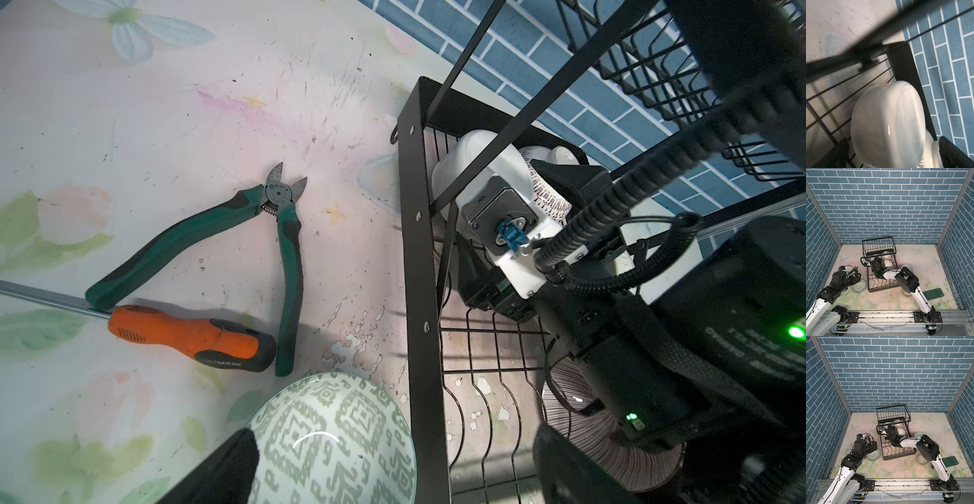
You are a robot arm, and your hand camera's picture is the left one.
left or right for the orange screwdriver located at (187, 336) left
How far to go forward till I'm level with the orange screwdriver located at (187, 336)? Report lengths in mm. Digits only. 92
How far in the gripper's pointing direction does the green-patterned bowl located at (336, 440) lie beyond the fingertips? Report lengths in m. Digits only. 0.086
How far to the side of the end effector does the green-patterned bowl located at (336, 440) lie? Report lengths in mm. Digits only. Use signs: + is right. -43
